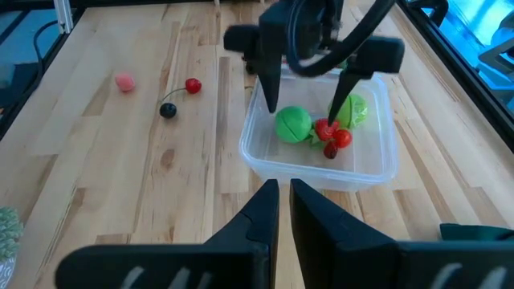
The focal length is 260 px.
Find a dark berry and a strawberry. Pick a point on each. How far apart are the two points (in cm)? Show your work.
Dark berry: pixel (169, 108), depth: about 39.9 cm
Strawberry: pixel (325, 131), depth: about 36.2 cm
Offset in the image plane: about 23.2 cm
Depth offset = 39.9 - 36.2 = 3.7 cm
Distance = sqrt(offset in the image plane^2 + depth offset^2) = sqrt(23.2^2 + 3.7^2) = 23.5 cm
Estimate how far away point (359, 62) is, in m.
0.28
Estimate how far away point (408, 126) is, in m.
0.41
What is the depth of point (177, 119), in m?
0.40
